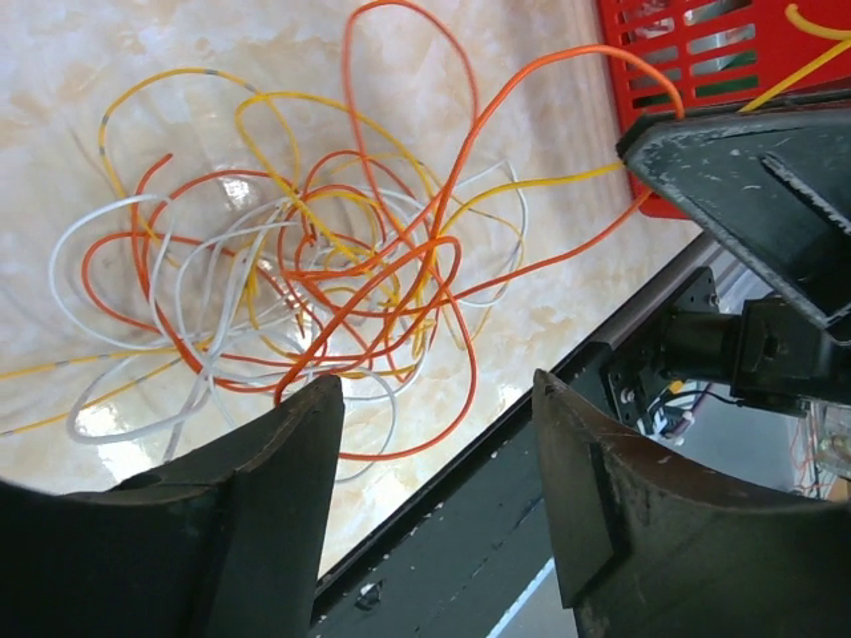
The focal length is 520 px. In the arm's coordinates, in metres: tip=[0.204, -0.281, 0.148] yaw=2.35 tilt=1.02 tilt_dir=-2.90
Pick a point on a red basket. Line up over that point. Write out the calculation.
Red basket: pixel (725, 49)
Spot straight below the gripper: (262, 348)
Offset right in the image ≈ 0.272 m
Offset up in the image ≈ 0.186 m
Image right, in the arm's axes = (cos(yaw), sin(yaw)) = (cos(2.35), sin(2.35)) = (-0.703, 0.711)
Image up, in the arm's axes = (-sin(yaw), cos(yaw)) = (-0.711, -0.703)
Move = offset right × image right + offset up × image up = 0.272 × (-0.703, 0.711) + 0.186 × (-0.711, -0.703) = (-0.323, 0.063) m
Target = tip + move = (0.204, -0.281) + (-0.323, 0.063) = (-0.119, -0.218) m
Distance to move = √((-0.323)² + 0.063²) = 0.329 m
Lined up before moving (within 0.02 m)? 0.329 ≥ 0.02, so no
